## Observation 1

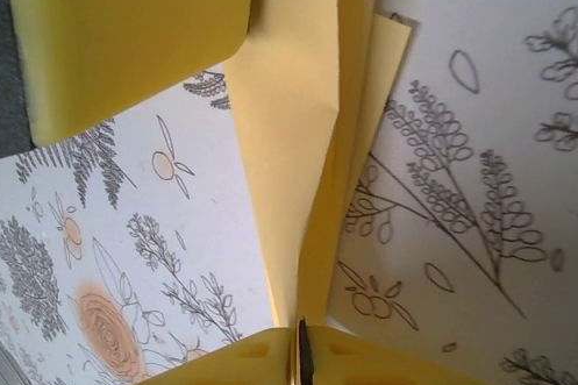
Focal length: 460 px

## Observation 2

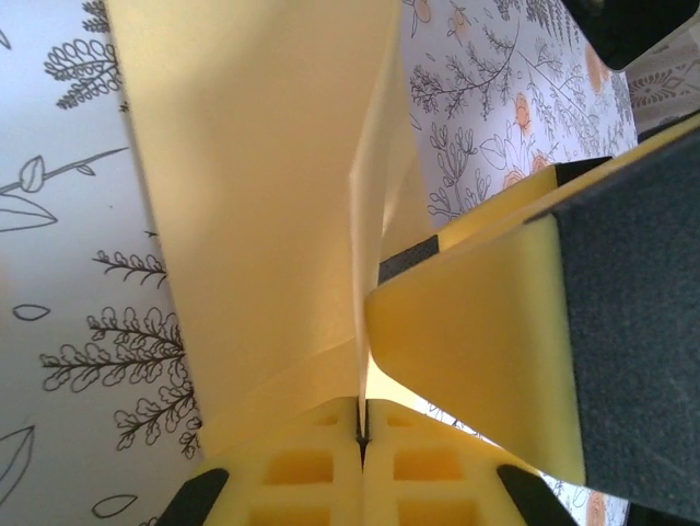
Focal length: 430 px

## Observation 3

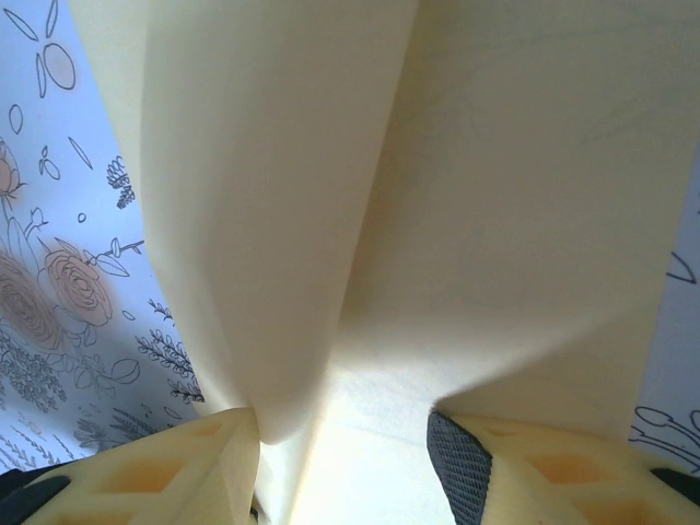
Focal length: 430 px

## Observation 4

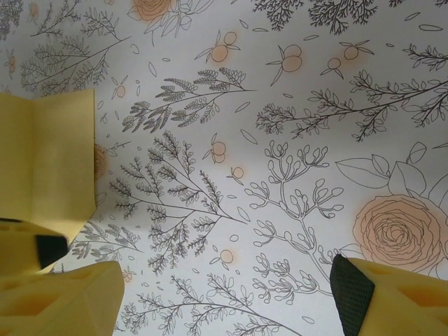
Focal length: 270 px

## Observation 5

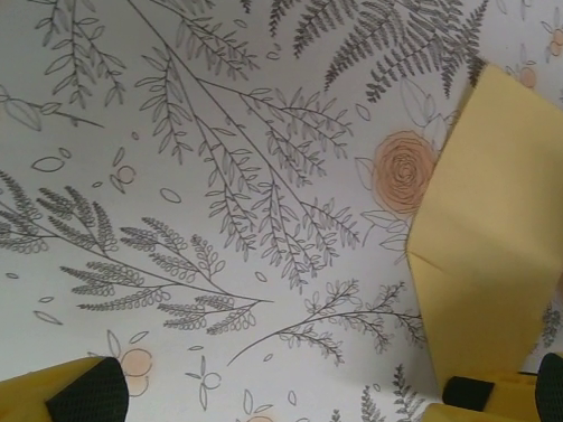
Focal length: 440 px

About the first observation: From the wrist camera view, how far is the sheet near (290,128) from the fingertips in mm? 45mm
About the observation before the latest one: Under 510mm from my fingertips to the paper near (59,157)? yes
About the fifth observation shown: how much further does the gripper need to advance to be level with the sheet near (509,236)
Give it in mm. 140mm
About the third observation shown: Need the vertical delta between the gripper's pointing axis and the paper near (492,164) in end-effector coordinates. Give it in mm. 58mm up
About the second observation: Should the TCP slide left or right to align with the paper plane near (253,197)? left
